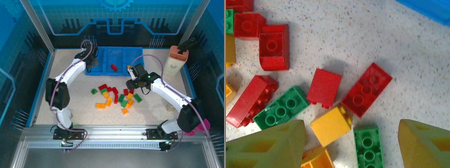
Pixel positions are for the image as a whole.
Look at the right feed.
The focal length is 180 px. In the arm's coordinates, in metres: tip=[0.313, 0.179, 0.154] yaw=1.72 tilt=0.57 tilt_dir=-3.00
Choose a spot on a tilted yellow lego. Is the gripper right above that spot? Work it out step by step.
Tilted yellow lego: at (332, 124)
Going straight down, the gripper lands at: (350, 103)
Gap right in the picture ≈ -0.022 m
Gap up in the picture ≈ -0.023 m
Picture right, in the arm's axes = (cos(yaw), sin(yaw)) = (cos(1.72), sin(1.72)) = (-0.149, 0.989)
Picture up, in the arm's axes = (-sin(yaw), cos(yaw)) = (-0.989, -0.149)
Move = gap right · picture right + gap up · picture up = -0.022 · (-0.149, 0.989) + (-0.023) · (-0.989, -0.149) = (0.026, -0.018) m
Target = tip + move = (0.313, 0.179) + (0.026, -0.018) = (0.339, 0.161) m
Distance to move = √(0.026² + (-0.018)²) = 0.032 m
Lined up (within 0.02 m)? 0.032 ≥ 0.02, so no
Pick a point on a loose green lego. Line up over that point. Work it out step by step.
Loose green lego: at (369, 146)
Going straight down, the gripper lands at: (350, 103)
Gap right in the picture ≈ 0.022 m
Gap up in the picture ≈ -0.052 m
Picture right, in the arm's axes = (cos(yaw), sin(yaw)) = (cos(1.72), sin(1.72)) = (-0.149, 0.989)
Picture up, in the arm's axes = (-sin(yaw), cos(yaw)) = (-0.989, -0.149)
Move = gap right · picture right + gap up · picture up = 0.022 · (-0.149, 0.989) + (-0.052) · (-0.989, -0.149) = (0.048, 0.030) m
Target = tip + move = (0.313, 0.179) + (0.048, 0.030) = (0.361, 0.209) m
Distance to move = √(0.048² + 0.030²) = 0.057 m
Lined up before the move (within 0.02 m)? 0.057 ≥ 0.02, so no
